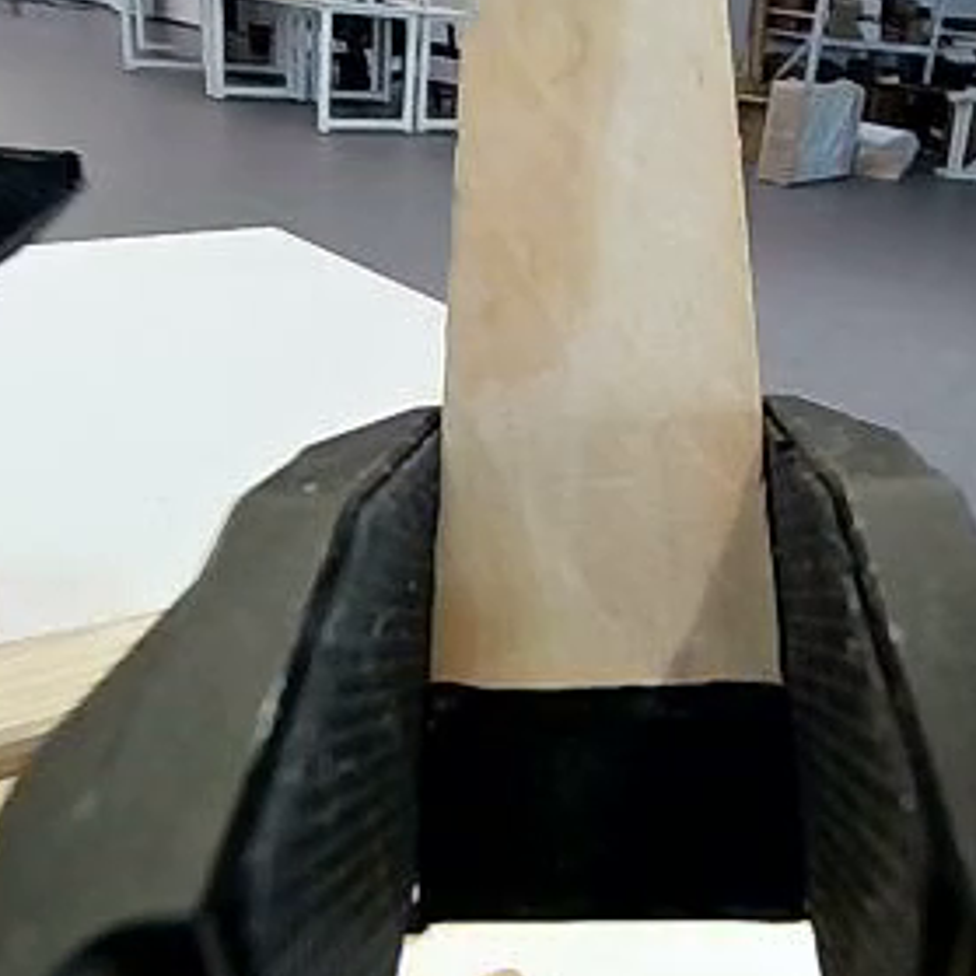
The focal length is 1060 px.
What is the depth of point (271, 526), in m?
0.07
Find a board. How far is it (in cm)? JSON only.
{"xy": [599, 554], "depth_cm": 9.0}
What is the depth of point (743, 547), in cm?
9.0
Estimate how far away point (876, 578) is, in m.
0.07
